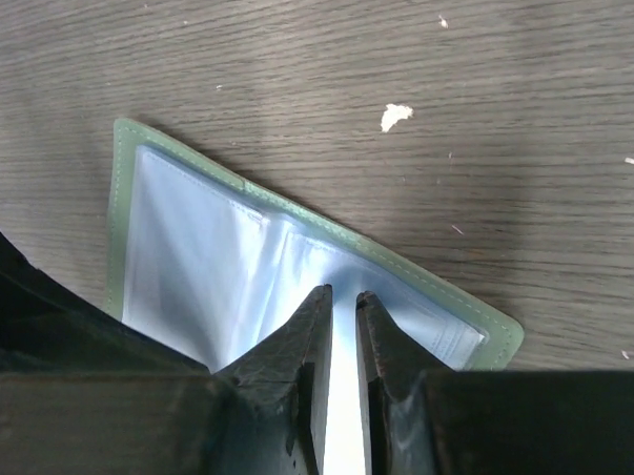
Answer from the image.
The camera sees the surface at (182, 342) at a depth of 19.9cm.
For the surface at (277, 274) versus the surface at (606, 168), the deeper object is the surface at (277, 274).
The camera's distance to the surface at (552, 471) comes out to 2.9cm.
Of the surface at (497, 265) and the surface at (297, 213), the one sitting further away is the surface at (297, 213).
The surface at (606, 168) and the surface at (497, 265) sit about 3.8cm from each other.
The surface at (584, 44) appears at a camera distance of 10.1cm.
